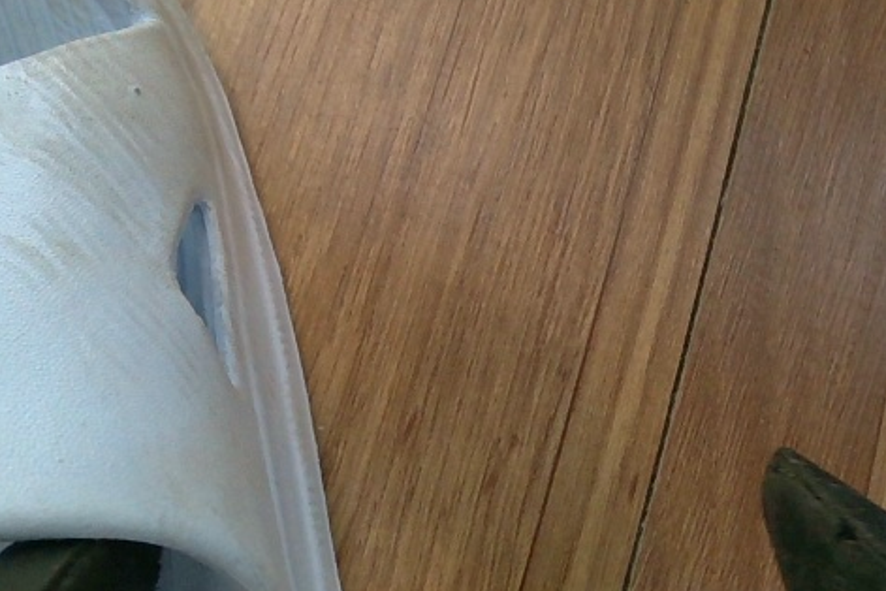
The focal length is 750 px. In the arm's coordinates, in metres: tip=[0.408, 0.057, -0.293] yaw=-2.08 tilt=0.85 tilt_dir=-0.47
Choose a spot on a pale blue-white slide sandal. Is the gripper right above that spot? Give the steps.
Pale blue-white slide sandal: pixel (12, 273)
Where the gripper would land: (454, 490)
Offset right in the picture ≈ -0.051 m
Offset up in the picture ≈ 0.018 m
Picture right, in the arm's axes = (cos(yaw), sin(yaw)) = (cos(-2.08), sin(-2.08)) = (-0.487, -0.873)
Picture up, in the arm's axes = (-sin(yaw), cos(yaw)) = (0.873, -0.487)
Move = offset right * picture right + offset up * picture up = -0.051 * (-0.487, -0.873) + 0.018 * (0.873, -0.487) = (0.041, 0.036) m
New position = tip + move = (0.408, 0.057) + (0.041, 0.036) = (0.449, 0.093) m
Distance to move = sqrt(0.041^2 + 0.036^2) = 0.055 m
Lined up (within 0.02 m)? 0.055 >= 0.02, so no
